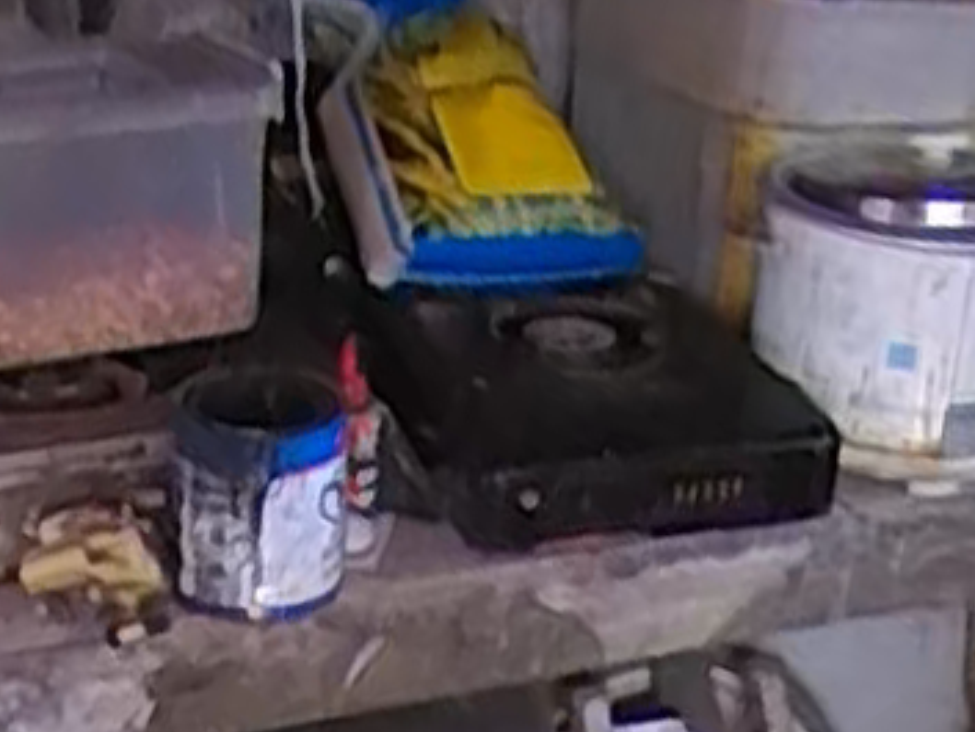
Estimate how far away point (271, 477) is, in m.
1.07
